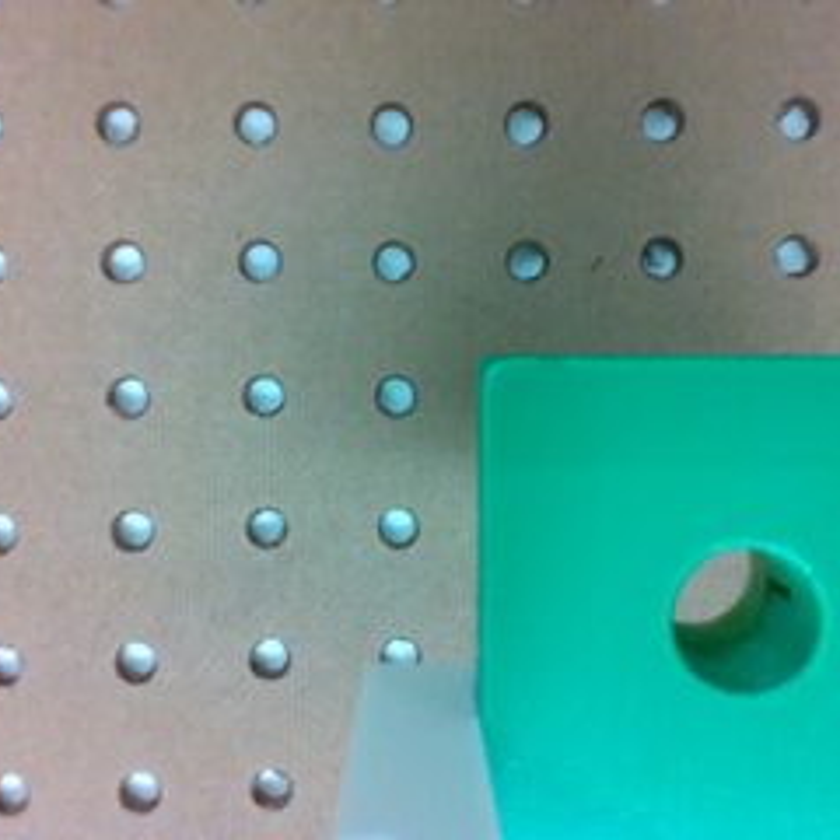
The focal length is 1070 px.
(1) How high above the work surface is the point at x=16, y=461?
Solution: Its height is 0.000 m.
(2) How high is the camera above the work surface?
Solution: The camera is at 0.204 m.
